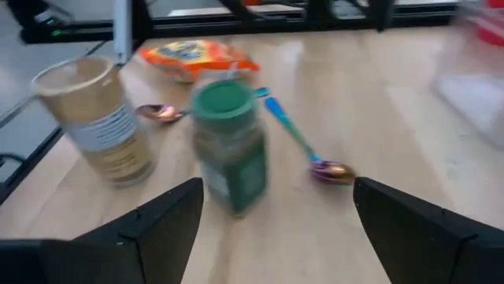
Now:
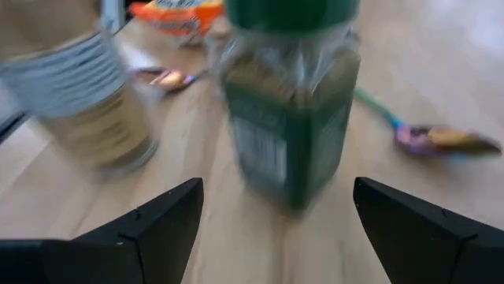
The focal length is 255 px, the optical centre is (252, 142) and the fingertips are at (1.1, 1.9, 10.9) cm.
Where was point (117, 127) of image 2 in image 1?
[130, 156]
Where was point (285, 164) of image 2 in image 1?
[227, 187]
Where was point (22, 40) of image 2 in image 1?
[83, 111]
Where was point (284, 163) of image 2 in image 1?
[226, 187]
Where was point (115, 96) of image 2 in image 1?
[130, 138]
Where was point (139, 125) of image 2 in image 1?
[144, 154]
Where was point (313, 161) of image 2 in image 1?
[242, 186]
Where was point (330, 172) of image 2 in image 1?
[257, 191]
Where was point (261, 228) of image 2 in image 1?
[218, 221]
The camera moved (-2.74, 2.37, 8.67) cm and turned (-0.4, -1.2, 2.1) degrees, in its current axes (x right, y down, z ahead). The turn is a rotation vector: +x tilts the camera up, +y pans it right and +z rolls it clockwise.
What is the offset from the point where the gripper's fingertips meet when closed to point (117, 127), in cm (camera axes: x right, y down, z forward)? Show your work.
Same point in image 1: (130, 156)
Lens distortion: small
Without the rotation = (130, 156) rotated by (0.4, 1.2, -2.1) degrees = (137, 158)
Parallax in y = 158 - 127 = 31 px
Pixels from centre = 158 - 142 = 16 px
Depth = (focal length * move down - pixels from centre * move ahead) / parallax = (255 * 2.37 - 16 * 8.67) / 31 = (604.35 - 138.72) / 31 = 465.63 / 31 = 15.0 cm
Right of the camera = (x - centre x) * depth / focal length = (117 - 252) * 15.0 / 255 = -7.9 cm
Down from the camera = (y - centre y) * depth / focal length = (127 - 142) * 15.0 / 255 = -0.9 cm
Offset = (right, down, depth) - fingertips = (-7.9, -0.9, 15.0) - (1.1, 1.9, 10.9) = (-9.0, -2.8, 4.1) cm
Would closing now pinch that exact spot? no
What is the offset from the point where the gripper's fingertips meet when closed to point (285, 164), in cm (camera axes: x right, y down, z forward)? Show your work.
Same point in image 1: (227, 187)
Lens distortion: small
Without the rotation = (227, 187) rotated by (0.4, 1.2, -2.1) degrees = (234, 186)
Parallax in x = 234 - 285 = -51 px
Pixels from centre = 234 - 252 = -18 px
Depth = (focal length * move right - pixels from centre * move ahead) / parallax = (255 * (-2.74) - (-18) * 8.67) / (-51) = (-698.7 - (-156.06)) / (-51) = -542.64 / (-51) = 10.6 cm
Right of the camera = (x - centre x) * depth / focal length = (285 - 252) * 10.6 / 255 = 1.4 cm
Down from the camera = (y - centre y) * depth / focal length = (164 - 142) * 10.6 / 255 = 0.9 cm
Offset = (right, down, depth) - fingertips = (1.4, 0.9, 10.6) - (1.1, 1.9, 10.9) = (0.3, -1.0, -0.3) cm
Would closing now pinch that exact spot? yes
